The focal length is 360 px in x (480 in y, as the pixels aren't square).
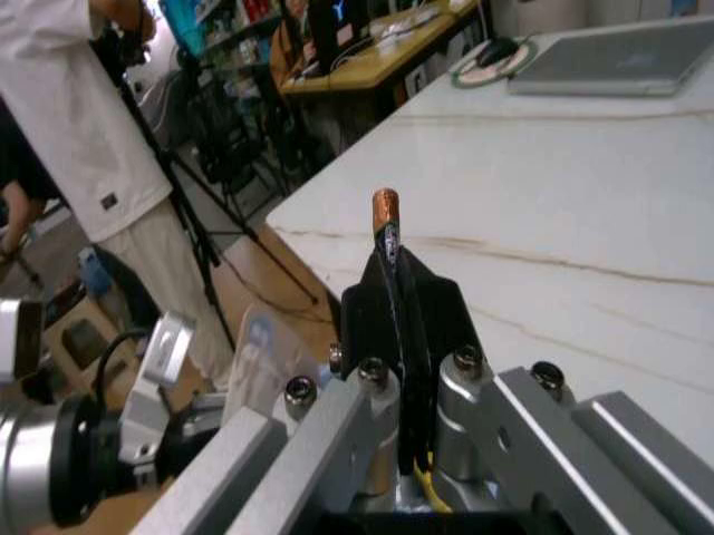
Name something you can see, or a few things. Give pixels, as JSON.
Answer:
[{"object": "battery", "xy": [385, 217]}]

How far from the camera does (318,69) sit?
200.0 centimetres

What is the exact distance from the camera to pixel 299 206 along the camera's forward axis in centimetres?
87.3

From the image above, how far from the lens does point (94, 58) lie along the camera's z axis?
1.105 m

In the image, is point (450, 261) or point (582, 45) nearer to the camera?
point (450, 261)

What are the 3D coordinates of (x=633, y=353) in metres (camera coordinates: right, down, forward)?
(0.271, 0.061, 0.342)

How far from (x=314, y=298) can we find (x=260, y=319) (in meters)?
1.834

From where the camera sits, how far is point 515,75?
33.25 inches

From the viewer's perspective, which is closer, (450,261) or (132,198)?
(450,261)

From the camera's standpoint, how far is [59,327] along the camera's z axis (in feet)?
6.814

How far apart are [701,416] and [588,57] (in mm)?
624

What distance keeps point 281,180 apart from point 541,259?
9.245 feet

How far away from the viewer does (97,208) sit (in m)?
1.162

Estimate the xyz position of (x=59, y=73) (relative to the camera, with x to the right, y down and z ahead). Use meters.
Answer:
(-0.826, -0.418, 1.016)

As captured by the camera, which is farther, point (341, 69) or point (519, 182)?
point (341, 69)

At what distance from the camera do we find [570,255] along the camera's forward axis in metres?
0.448

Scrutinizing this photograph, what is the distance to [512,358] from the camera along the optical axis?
0.393 m

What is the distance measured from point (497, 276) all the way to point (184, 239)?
4.056 ft
